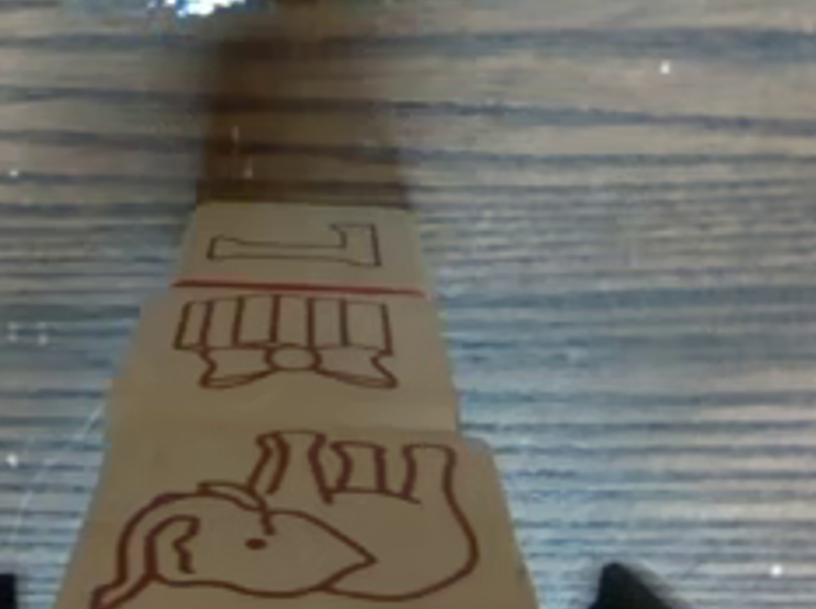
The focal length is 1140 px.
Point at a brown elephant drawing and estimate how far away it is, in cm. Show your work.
Location: (341, 523)
Edges: (127, 526), (459, 510)
Apparent span = √((459 - 127)² + (526 - 510)²) = 332 px
Real span ≈ 2.4 cm
Depth = focal length × real span / apparent span = 1140 × 2.4 / 332 = 8.2 cm
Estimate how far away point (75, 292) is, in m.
0.16
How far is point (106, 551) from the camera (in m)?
0.08
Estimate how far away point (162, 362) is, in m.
0.10
